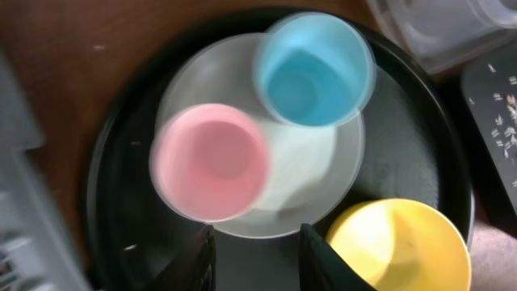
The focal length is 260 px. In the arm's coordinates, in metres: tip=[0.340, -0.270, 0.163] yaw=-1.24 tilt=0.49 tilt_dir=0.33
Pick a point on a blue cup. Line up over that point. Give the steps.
Blue cup: at (315, 63)
Spot straight below the gripper: (257, 199)
Gap right in the picture ≈ 0.048 m
Gap up in the picture ≈ 0.109 m
Picture right, in the arm's axes = (cos(yaw), sin(yaw)) = (cos(-1.24), sin(-1.24)) = (0.325, -0.946)
Picture up, in the arm's axes = (-sin(yaw), cos(yaw)) = (0.946, 0.325)
Move = gap right × picture right + gap up × picture up = 0.048 × (0.325, -0.946) + 0.109 × (0.946, 0.325) = (0.119, -0.010) m
Goal = tip + move = (0.340, -0.270) + (0.119, -0.010) = (0.459, -0.280) m
Length of the move = √(0.119² + (-0.010)²) = 0.119 m
Already lined up (within 0.02 m)? 0.119 ≥ 0.02, so no
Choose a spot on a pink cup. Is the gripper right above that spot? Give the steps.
Pink cup: at (208, 152)
Spot straight below the gripper: (257, 199)
Gap right in the picture ≈ -0.047 m
Gap up in the picture ≈ 0.032 m
Picture right, in the arm's axes = (cos(yaw), sin(yaw)) = (cos(-1.24), sin(-1.24)) = (0.325, -0.946)
Picture up, in the arm's axes = (-sin(yaw), cos(yaw)) = (0.946, 0.325)
Move = gap right × picture right + gap up × picture up = -0.047 × (0.325, -0.946) + 0.032 × (0.946, 0.325) = (0.015, 0.055) m
Goal = tip + move = (0.340, -0.270) + (0.015, 0.055) = (0.355, -0.215) m
Length of the move = √(0.015² + 0.055²) = 0.057 m
Lined up (within 0.02 m)? 0.057 ≥ 0.02, so no
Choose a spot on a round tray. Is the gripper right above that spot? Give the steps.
Round tray: at (414, 166)
Spot straight below the gripper: (257, 199)
Gap right in the picture ≈ 0.157 m
Gap up in the picture ≈ 0.020 m
Picture right, in the arm's axes = (cos(yaw), sin(yaw)) = (cos(-1.24), sin(-1.24)) = (0.325, -0.946)
Picture up, in the arm's axes = (-sin(yaw), cos(yaw)) = (0.946, 0.325)
Move = gap right × picture right + gap up × picture up = 0.157 × (0.325, -0.946) + 0.020 × (0.946, 0.325) = (0.070, -0.142) m
Goal = tip + move = (0.340, -0.270) + (0.070, -0.142) = (0.410, -0.412) m
Length of the move = √(0.070² + (-0.142)²) = 0.158 m
Lined up (within 0.02 m)? 0.158 ≥ 0.02, so no
